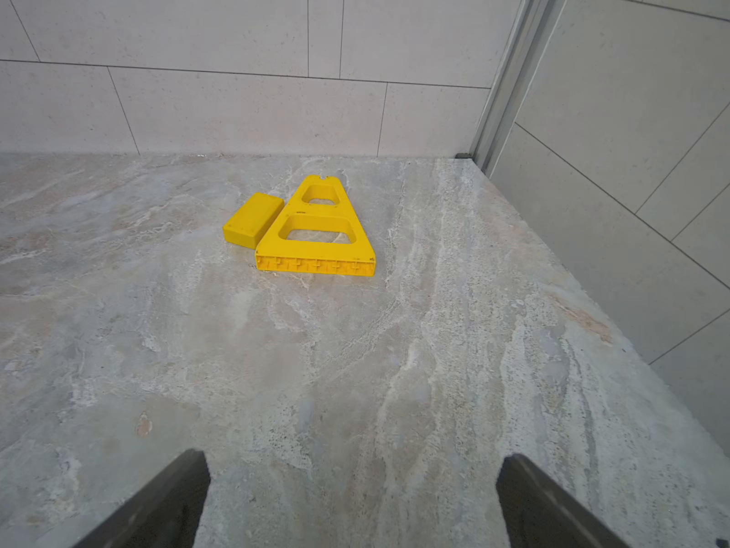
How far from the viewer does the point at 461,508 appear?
157 millimetres

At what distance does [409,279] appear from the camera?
271 millimetres

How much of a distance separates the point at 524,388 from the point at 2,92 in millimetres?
551

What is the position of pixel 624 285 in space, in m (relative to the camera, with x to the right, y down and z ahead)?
(0.238, 0.010, 0.292)

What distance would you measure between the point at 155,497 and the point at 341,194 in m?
0.283

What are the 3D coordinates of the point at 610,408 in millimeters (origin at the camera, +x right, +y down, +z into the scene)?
(162, 83, 207)

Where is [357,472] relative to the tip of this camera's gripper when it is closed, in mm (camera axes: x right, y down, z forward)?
(-1, 46, 70)

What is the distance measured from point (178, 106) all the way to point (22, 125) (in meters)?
0.162

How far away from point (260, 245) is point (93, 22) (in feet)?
0.912

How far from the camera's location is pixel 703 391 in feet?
0.786

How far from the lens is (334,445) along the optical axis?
171 millimetres

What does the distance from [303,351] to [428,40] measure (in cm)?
38.2

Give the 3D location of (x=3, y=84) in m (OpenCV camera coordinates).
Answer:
(-0.369, -0.180, 0.307)

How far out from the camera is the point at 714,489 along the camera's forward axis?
179 millimetres

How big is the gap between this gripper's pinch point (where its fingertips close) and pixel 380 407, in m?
0.100

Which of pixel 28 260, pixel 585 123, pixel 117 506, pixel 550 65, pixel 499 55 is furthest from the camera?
pixel 499 55

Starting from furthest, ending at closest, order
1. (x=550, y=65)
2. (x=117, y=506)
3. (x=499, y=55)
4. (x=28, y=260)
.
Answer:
(x=499, y=55) → (x=550, y=65) → (x=28, y=260) → (x=117, y=506)

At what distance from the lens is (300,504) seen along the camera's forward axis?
0.492 feet

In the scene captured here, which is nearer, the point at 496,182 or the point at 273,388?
the point at 273,388

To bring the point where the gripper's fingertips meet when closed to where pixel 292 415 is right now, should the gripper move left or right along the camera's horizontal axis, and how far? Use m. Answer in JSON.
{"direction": "left", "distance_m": 0.041}

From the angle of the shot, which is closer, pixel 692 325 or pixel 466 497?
pixel 466 497

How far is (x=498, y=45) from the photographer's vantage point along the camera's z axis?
40.7 cm

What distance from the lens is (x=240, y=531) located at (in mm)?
140

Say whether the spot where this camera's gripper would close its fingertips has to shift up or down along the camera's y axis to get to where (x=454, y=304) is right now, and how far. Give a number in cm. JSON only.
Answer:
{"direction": "up", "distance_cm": 3.0}

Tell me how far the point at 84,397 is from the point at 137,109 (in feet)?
1.041

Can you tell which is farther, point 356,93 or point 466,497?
point 356,93

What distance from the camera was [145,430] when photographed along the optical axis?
6.49 inches
